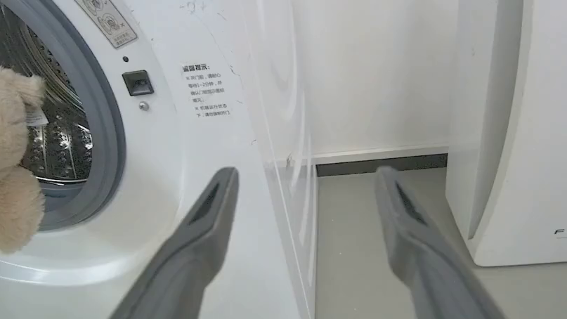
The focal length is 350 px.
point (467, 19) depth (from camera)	20.1 in.
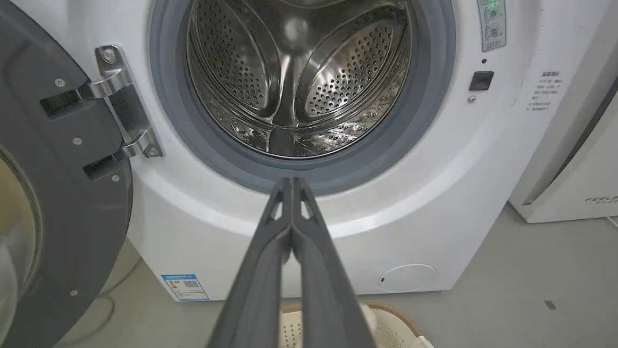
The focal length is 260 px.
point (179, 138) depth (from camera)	13.3 in.
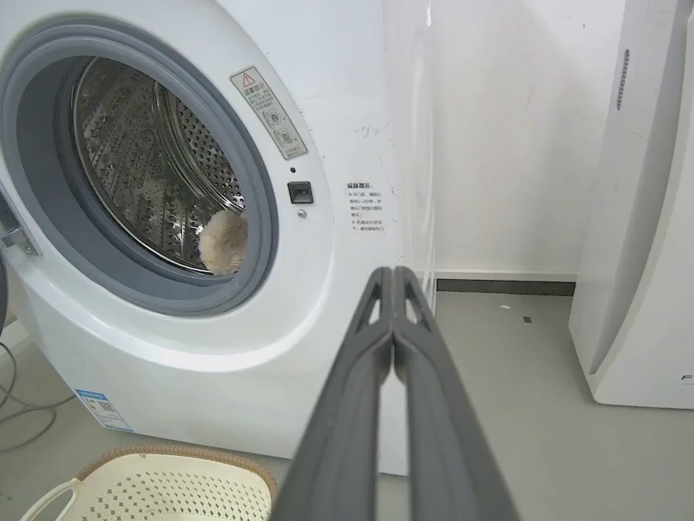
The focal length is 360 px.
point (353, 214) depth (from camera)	12.9 in.
